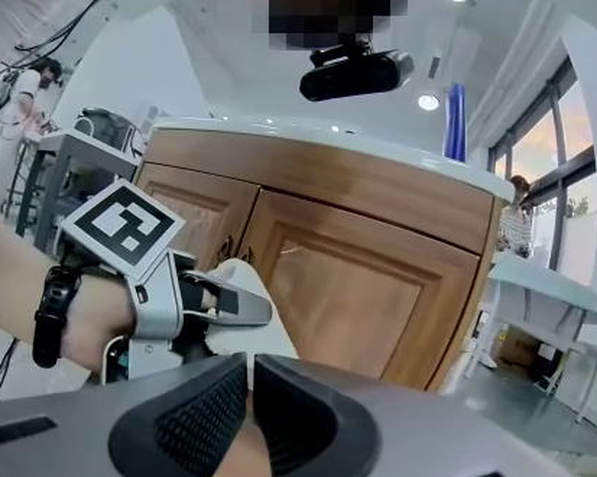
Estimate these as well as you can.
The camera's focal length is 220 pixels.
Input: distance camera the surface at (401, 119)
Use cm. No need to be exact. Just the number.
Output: 447
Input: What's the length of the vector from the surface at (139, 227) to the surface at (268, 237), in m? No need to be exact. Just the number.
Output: 0.16
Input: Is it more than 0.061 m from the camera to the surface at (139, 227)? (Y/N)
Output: Y
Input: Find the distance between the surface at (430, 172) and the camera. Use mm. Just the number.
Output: 232
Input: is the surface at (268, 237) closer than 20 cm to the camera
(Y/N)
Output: N
